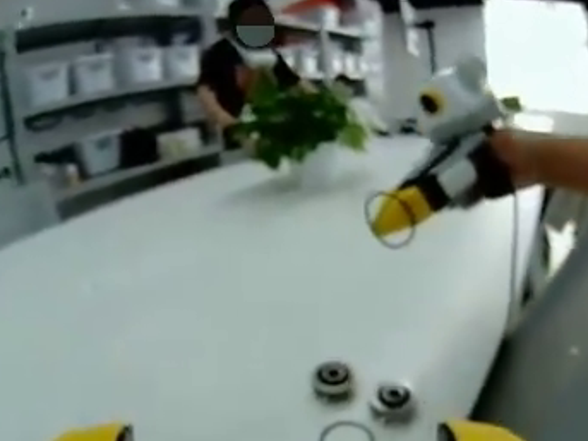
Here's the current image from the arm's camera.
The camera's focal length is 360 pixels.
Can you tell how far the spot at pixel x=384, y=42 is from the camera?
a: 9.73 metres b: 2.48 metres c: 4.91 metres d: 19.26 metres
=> c
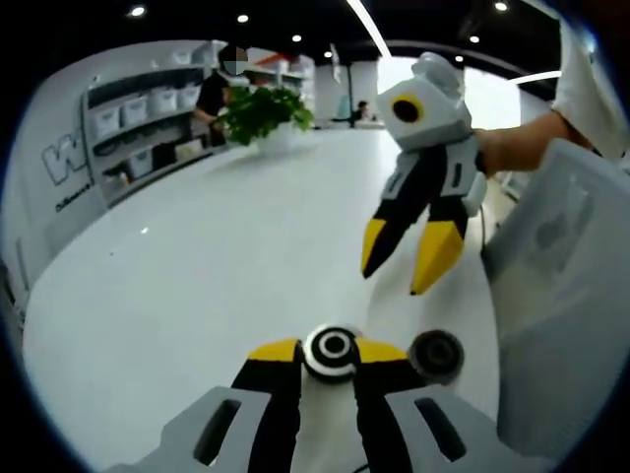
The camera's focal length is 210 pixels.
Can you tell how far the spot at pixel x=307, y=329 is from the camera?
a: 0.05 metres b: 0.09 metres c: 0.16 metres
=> c
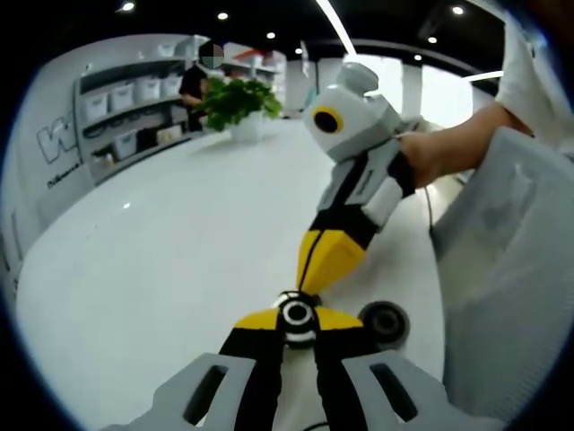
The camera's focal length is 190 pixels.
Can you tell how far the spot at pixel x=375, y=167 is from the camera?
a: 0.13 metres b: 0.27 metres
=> a
